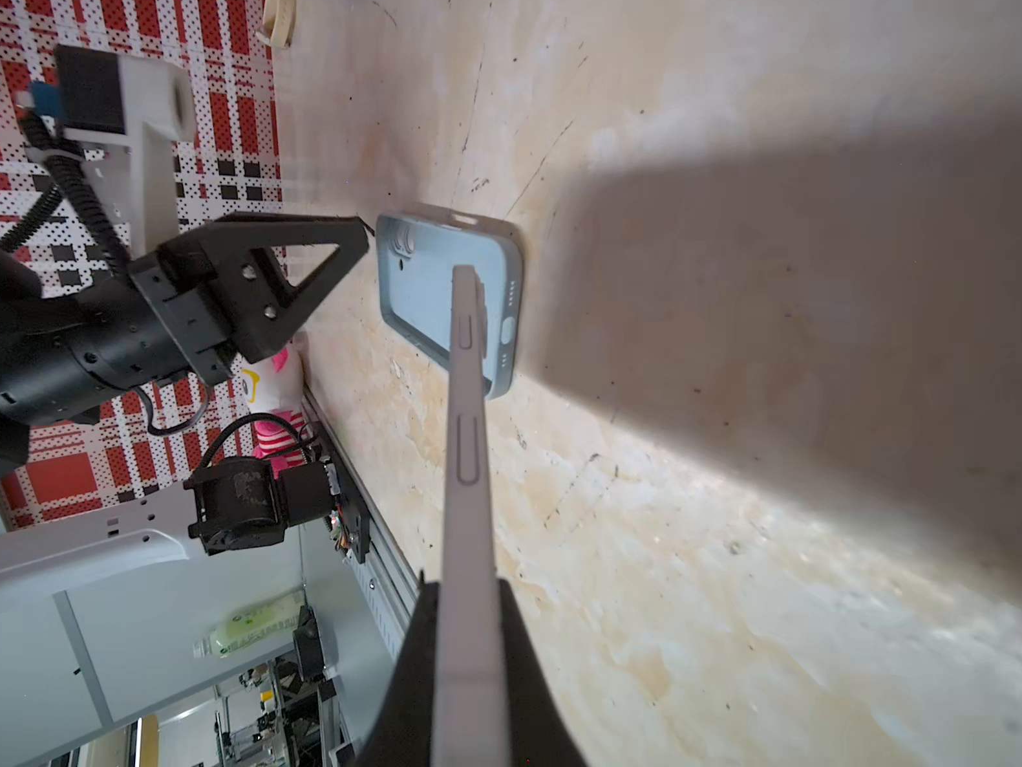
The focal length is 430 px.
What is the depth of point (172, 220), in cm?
24.1
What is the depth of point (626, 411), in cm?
15.4
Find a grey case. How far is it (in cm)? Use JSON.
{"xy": [420, 245], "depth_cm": 26.8}
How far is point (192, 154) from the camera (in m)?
0.605
